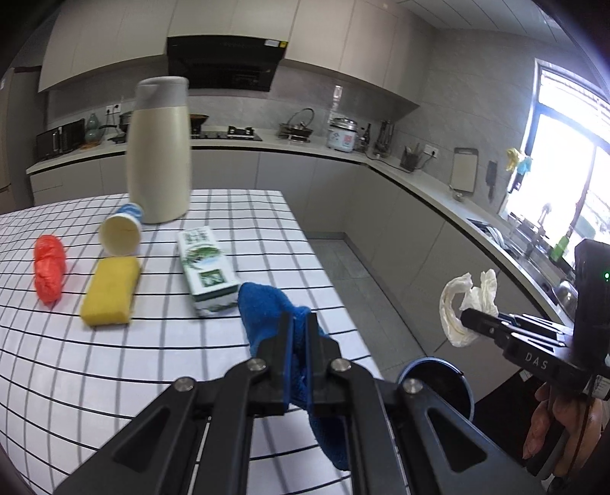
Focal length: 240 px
From this vantage point, how far off is the point at (427, 118)? No need to be exact. Answer in a sentence. I'd say 1604 millimetres.
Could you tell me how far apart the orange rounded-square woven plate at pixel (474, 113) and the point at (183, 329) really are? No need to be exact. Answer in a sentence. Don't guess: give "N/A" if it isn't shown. N/A
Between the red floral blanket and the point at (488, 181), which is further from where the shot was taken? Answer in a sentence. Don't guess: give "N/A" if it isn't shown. N/A
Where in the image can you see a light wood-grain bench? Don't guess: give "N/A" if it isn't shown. N/A
Please determine how far apart the crumpled blue terry cloth at pixel (267, 308) and the point at (291, 184) are. No need to be exact. Tell me briefly. Don't guess: give "N/A" if it isn't shown. Close to 1697 millimetres.
